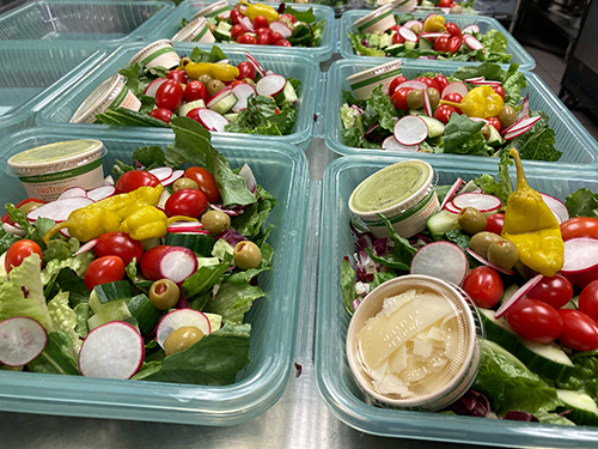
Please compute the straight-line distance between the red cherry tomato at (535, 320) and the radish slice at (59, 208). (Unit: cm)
~25.7 cm.
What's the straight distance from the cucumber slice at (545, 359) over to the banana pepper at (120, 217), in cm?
~22.4 cm.
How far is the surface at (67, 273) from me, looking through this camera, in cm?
~26.3 cm.
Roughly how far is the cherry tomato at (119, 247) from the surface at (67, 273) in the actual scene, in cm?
~2.9 cm.
